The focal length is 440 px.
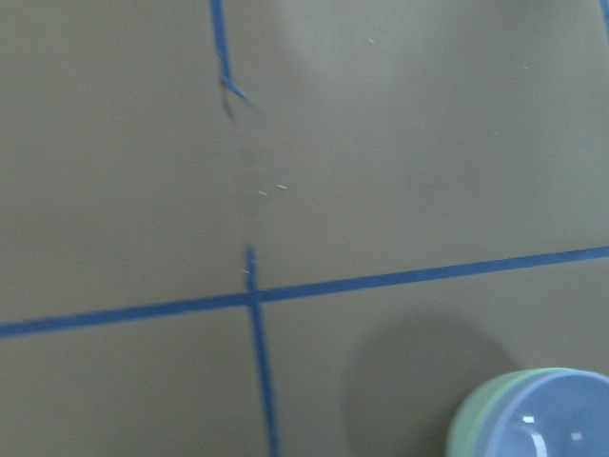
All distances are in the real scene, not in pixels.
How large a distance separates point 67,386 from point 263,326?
0.14 metres

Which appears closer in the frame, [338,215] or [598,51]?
[338,215]

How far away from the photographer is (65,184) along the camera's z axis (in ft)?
1.09

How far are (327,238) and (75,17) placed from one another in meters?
0.27

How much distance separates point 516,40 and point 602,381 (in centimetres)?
31.2

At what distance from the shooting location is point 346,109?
0.38 meters

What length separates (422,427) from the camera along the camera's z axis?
0.35 meters

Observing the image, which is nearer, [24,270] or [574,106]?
[24,270]

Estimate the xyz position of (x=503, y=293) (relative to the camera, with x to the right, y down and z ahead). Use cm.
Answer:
(17.3, 5.4, 38.4)

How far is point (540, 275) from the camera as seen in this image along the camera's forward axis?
39.4cm

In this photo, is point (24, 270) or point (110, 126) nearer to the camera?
point (24, 270)

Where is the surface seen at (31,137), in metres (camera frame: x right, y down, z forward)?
(-0.206, -0.071, 0.333)

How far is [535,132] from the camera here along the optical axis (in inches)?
16.33

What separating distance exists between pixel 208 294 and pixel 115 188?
10.8cm

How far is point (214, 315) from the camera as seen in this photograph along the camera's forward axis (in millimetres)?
338

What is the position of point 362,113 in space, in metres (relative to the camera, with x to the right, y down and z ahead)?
(0.050, -0.102, 0.386)

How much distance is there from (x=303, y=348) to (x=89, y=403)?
158 millimetres

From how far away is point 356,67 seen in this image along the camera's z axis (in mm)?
391

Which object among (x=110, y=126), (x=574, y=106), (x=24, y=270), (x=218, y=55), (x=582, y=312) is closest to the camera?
(x=24, y=270)

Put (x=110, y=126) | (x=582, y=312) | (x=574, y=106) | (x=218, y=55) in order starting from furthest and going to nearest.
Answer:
(x=574, y=106) → (x=582, y=312) → (x=218, y=55) → (x=110, y=126)

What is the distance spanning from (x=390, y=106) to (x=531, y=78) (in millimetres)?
148

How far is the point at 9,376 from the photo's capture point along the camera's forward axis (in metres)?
0.31

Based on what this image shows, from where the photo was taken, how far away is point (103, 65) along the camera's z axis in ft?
1.15
